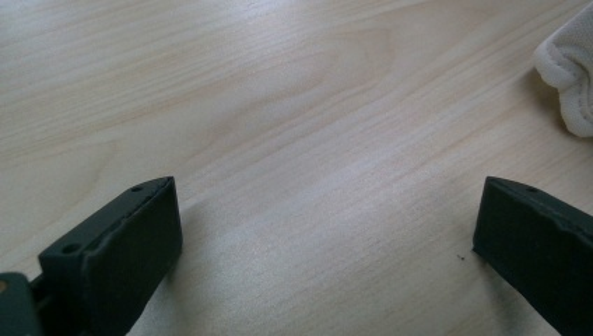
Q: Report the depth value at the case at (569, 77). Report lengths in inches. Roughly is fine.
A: approx. 4 inches
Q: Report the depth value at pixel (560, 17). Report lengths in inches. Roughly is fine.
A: approx. 6 inches
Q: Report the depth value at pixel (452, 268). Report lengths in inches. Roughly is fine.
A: approx. 4 inches
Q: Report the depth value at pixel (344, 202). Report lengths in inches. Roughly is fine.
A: approx. 4 inches
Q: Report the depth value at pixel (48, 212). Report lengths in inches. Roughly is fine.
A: approx. 4 inches
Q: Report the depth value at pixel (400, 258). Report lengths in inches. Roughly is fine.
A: approx. 4 inches
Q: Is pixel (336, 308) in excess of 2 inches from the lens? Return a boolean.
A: true
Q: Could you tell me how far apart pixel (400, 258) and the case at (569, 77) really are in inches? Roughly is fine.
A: approx. 4 inches
